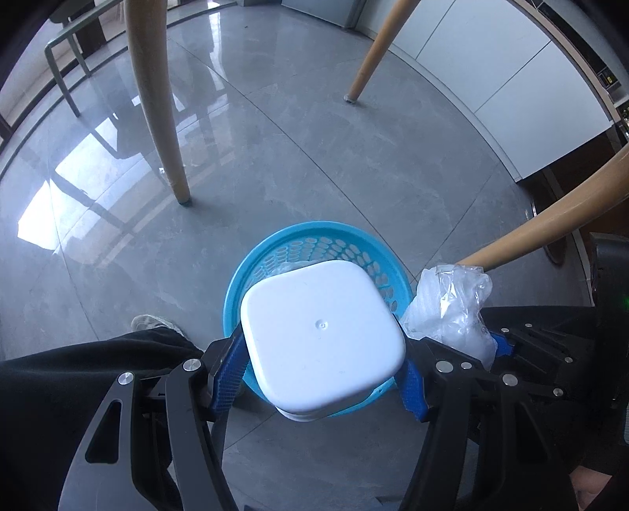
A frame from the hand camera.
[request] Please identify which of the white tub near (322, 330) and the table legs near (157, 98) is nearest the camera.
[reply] white tub
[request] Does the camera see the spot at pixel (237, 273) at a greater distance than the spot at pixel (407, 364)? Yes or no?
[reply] Yes
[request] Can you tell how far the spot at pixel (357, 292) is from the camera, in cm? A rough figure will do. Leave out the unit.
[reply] 9
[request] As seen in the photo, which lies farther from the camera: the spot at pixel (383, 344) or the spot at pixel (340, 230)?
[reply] spot at pixel (340, 230)
